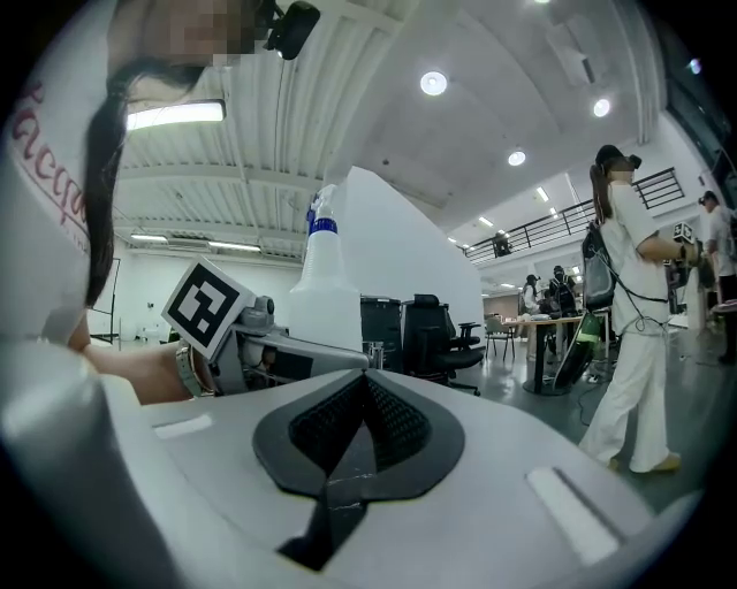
> i need the depth for the spot at column 386, row 163
Approx. 4.83 m.
> Depth reading at the spot at column 387, row 212?
Approx. 2.79 m.
> From the camera's point of view, which is nearer: the spot at column 400, row 163 or the spot at column 365, row 207?
The spot at column 365, row 207.
> Figure out whether the spot at column 476, row 305 or the spot at column 478, row 367 is nearer the camera.
The spot at column 478, row 367.
> In this picture, how far from the camera is the spot at column 265, row 264?
Approx. 3.97 m.
